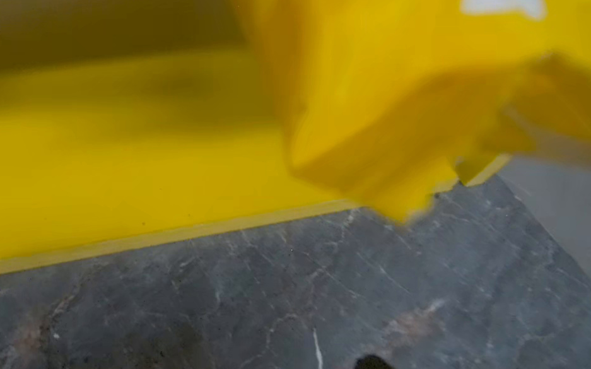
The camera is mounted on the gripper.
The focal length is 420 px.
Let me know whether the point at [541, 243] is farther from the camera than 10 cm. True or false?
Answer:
True
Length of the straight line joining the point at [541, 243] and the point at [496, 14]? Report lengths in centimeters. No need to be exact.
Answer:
Just about 25 cm.
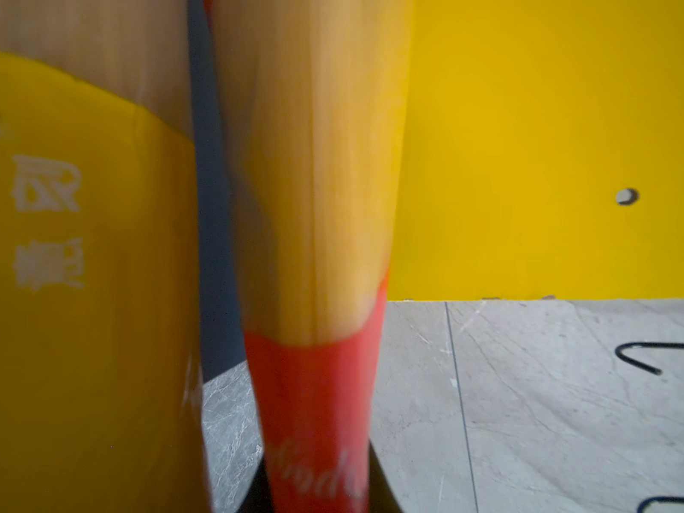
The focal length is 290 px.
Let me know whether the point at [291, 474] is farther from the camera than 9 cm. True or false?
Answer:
False
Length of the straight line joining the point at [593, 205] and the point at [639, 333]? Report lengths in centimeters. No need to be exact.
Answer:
Just about 13 cm.
